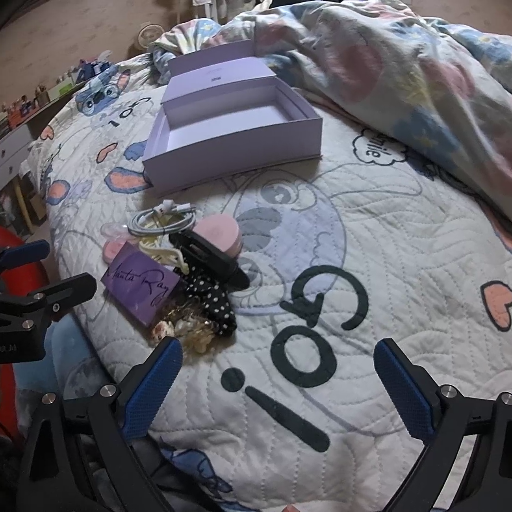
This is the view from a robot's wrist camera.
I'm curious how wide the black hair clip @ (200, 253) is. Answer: 2.2 cm
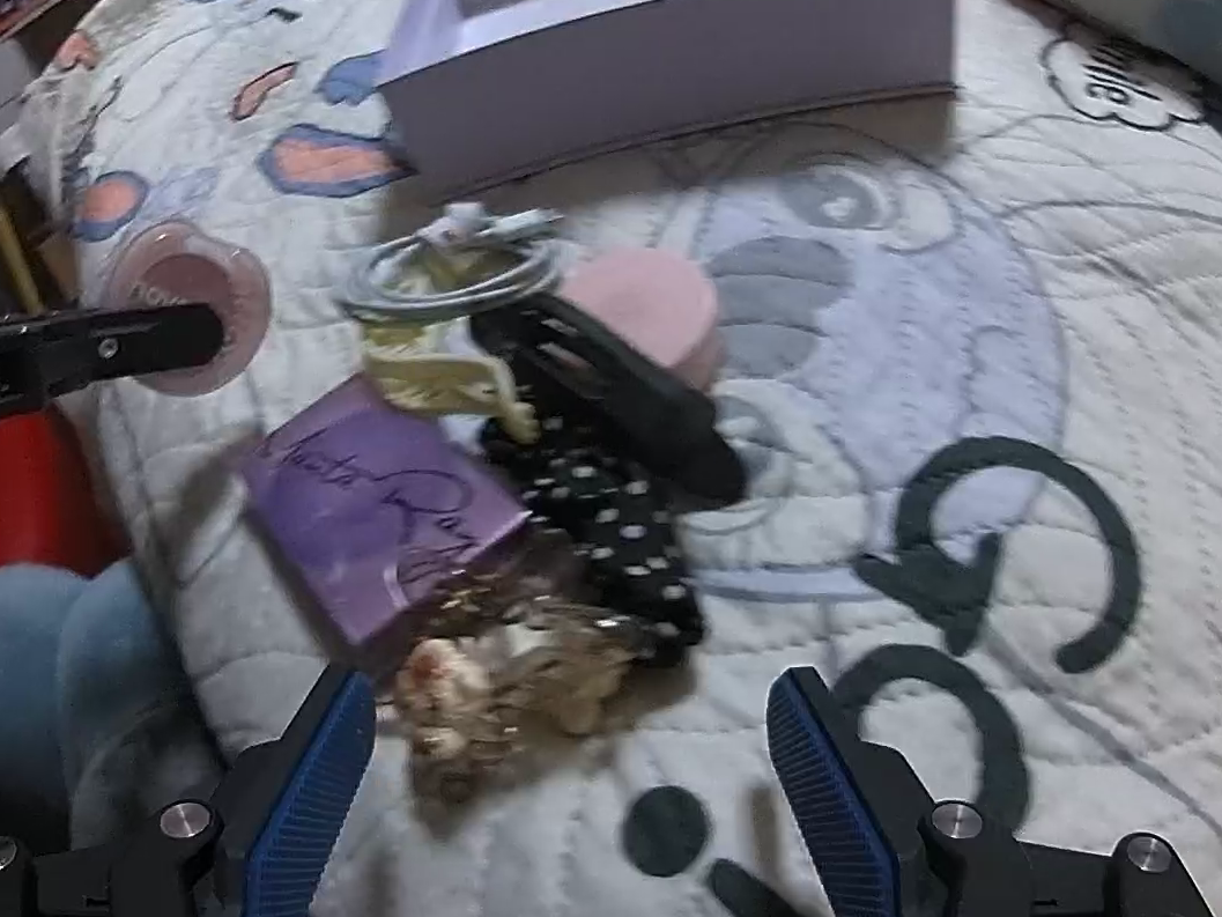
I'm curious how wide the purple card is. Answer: 5.1 cm
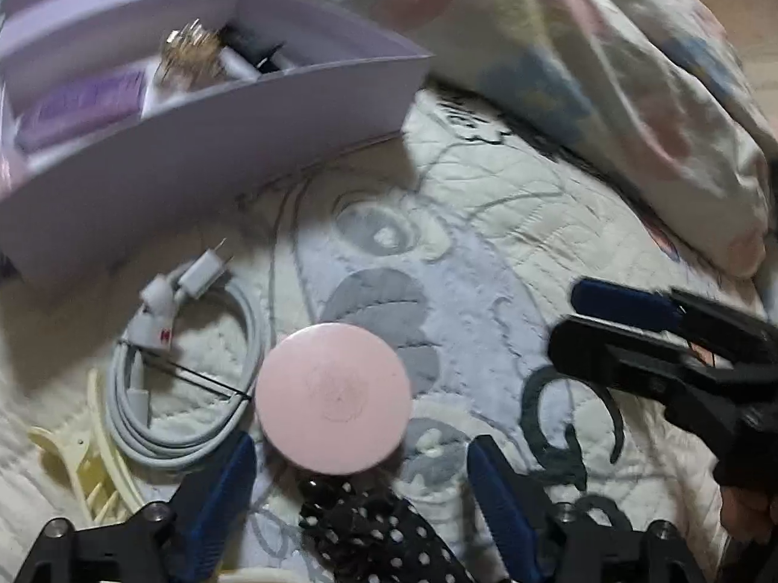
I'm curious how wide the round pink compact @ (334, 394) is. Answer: 4.9 cm
